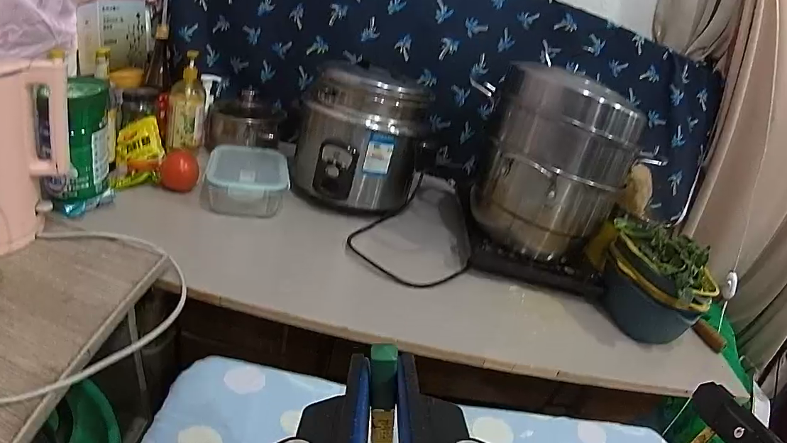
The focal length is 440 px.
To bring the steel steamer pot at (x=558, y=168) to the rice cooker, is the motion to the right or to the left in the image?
Left
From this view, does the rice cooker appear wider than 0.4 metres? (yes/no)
No
